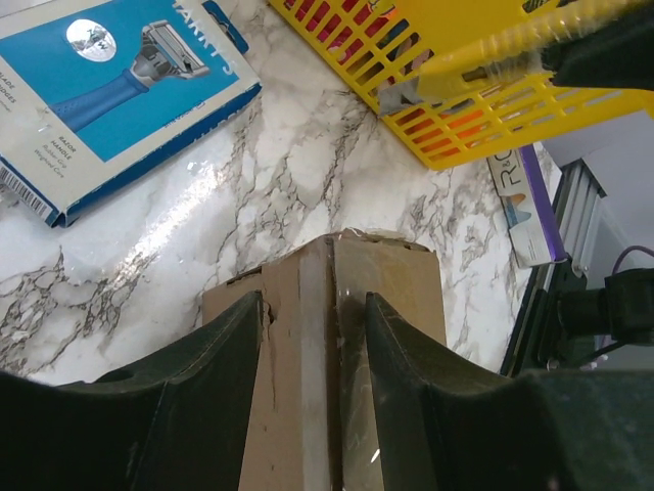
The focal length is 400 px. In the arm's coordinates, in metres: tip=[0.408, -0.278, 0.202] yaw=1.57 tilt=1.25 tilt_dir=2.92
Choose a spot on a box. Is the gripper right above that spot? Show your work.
Box: pixel (114, 84)
Where the gripper would land: (308, 302)
Error right in the image ≈ -0.078 m
Error up in the image ≈ 0.166 m
Image right, in the arm's axes = (cos(yaw), sin(yaw)) = (cos(1.57), sin(1.57)) = (0.001, 1.000)
Image up, in the arm's axes = (-sin(yaw), cos(yaw)) = (-1.000, 0.001)
Move = error right × image right + error up × image up = -0.078 × (0.001, 1.000) + 0.166 × (-1.000, 0.001) = (-0.166, -0.078) m
Goal = tip + move = (0.408, -0.278) + (-0.166, -0.078) = (0.242, -0.356) m
Length of the move = √((-0.166)² + (-0.078)²) = 0.183 m
Lined up (within 0.02 m)? 0.183 ≥ 0.02, so no
